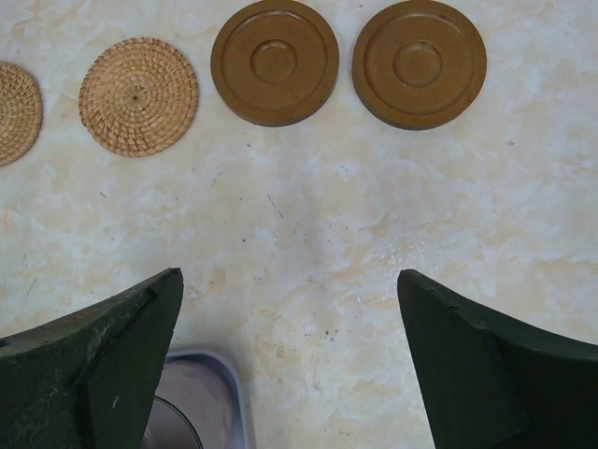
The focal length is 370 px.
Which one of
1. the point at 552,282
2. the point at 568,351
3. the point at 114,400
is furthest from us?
the point at 552,282

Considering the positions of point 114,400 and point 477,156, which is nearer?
point 114,400

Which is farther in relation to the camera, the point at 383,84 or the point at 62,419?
the point at 383,84

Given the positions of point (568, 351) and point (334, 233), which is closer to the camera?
point (568, 351)

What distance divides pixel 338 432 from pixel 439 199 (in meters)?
0.205

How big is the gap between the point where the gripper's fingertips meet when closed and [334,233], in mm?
159

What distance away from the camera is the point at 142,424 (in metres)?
0.113

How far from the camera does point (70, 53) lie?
1.085 ft

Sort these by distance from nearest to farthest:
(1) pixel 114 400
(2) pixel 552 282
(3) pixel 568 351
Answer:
(3) pixel 568 351 < (1) pixel 114 400 < (2) pixel 552 282

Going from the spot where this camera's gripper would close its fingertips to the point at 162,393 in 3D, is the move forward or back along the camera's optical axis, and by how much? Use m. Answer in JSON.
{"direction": "forward", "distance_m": 0.070}

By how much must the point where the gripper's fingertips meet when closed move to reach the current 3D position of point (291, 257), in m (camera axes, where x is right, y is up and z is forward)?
(-0.003, -0.005, 0.156)

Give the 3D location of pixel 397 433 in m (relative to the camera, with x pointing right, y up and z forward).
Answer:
(0.079, -0.164, 0.289)

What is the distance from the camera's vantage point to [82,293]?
313mm

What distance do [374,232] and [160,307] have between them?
207 mm

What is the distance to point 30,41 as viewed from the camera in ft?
1.096

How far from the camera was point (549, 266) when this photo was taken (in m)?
0.291

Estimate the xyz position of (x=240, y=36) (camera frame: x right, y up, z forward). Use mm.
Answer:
(-50, 163, 311)

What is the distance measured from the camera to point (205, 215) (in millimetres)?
312

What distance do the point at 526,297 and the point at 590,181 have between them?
0.108 meters

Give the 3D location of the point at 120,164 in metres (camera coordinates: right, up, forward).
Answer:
(-0.157, 0.056, 0.320)

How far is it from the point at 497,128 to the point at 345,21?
159 millimetres

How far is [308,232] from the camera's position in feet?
1.002

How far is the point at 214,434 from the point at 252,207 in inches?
6.66

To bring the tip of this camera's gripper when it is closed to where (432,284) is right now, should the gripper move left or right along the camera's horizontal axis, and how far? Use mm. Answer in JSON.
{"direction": "right", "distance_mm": 49}

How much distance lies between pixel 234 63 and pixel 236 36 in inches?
0.91

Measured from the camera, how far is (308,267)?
303 mm

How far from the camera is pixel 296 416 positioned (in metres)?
0.295
